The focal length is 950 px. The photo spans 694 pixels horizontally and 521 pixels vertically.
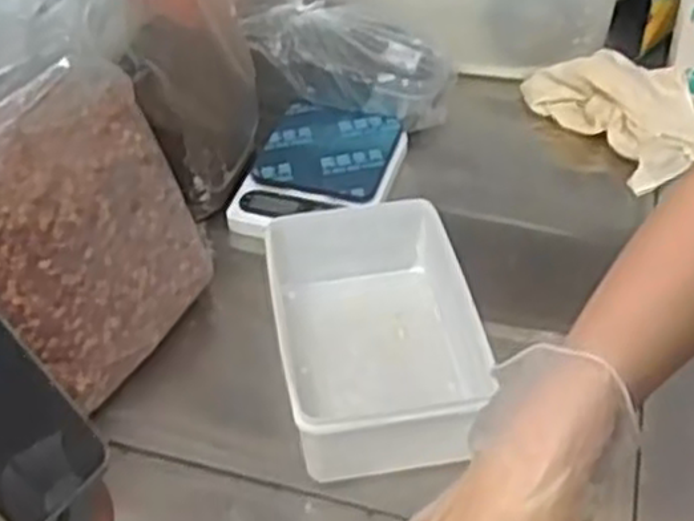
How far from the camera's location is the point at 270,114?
1.042 metres

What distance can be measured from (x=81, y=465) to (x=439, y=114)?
51.8cm

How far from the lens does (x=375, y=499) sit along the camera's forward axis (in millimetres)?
697

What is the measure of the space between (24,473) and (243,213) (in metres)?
0.346

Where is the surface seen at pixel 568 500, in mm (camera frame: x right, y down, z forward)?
(84, 90, 376)

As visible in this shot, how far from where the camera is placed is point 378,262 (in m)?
0.845

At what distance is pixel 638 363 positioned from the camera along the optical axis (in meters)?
0.407

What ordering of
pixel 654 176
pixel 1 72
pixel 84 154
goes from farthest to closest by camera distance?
pixel 654 176 > pixel 84 154 > pixel 1 72

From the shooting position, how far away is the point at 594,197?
1.057 meters

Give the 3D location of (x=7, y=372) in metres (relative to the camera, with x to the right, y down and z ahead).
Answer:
(-0.221, 0.072, 0.630)

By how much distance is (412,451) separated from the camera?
69.3 cm

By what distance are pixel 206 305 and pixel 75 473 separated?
220 millimetres

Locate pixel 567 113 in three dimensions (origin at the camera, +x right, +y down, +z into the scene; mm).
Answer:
(231, -154, 989)

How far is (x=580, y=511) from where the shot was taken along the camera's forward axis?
37.8cm

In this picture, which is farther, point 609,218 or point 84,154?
point 609,218

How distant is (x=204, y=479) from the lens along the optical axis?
72.0cm

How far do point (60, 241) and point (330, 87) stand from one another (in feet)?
1.237

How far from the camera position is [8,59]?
2.067ft

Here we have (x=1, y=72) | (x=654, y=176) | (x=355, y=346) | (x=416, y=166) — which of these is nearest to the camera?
(x=1, y=72)

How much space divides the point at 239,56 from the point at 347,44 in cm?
11.9

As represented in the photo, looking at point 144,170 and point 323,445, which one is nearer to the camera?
point 323,445

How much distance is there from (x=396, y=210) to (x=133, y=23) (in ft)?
0.885

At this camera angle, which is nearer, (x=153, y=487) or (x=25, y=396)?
(x=25, y=396)
